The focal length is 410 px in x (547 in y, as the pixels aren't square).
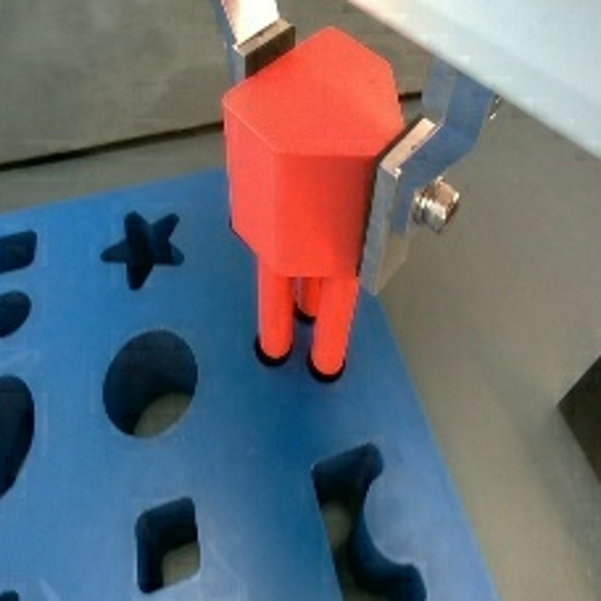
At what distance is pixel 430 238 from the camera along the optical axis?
31.8cm

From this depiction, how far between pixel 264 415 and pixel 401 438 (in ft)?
0.204

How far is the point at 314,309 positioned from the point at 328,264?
0.182ft

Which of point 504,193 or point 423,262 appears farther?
point 504,193

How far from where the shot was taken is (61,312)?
8.14 inches

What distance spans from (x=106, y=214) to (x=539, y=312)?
289 millimetres

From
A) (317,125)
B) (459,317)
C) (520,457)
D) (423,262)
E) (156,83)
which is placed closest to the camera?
(317,125)

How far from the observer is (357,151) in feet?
0.384

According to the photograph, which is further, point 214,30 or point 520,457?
point 214,30

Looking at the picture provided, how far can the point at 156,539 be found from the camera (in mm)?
182

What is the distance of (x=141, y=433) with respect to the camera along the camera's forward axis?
22.5 centimetres

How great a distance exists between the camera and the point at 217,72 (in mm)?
353

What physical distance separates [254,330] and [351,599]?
10.8 cm

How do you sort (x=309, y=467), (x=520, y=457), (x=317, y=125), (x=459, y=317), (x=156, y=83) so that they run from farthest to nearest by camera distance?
(x=156, y=83), (x=459, y=317), (x=520, y=457), (x=309, y=467), (x=317, y=125)

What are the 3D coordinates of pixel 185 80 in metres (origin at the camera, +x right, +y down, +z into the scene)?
(-0.098, -0.141, 0.347)

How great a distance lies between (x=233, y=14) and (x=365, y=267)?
0.239 feet

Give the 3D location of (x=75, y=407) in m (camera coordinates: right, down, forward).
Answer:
(-0.102, 0.036, 0.184)

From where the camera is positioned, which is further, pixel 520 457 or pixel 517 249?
pixel 517 249

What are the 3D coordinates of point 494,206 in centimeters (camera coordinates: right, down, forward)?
(15.9, -5.8, 33.9)

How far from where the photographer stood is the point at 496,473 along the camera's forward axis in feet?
0.769

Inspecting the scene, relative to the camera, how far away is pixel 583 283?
30.6 centimetres

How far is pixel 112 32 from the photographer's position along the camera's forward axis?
0.326 m

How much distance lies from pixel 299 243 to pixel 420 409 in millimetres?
97
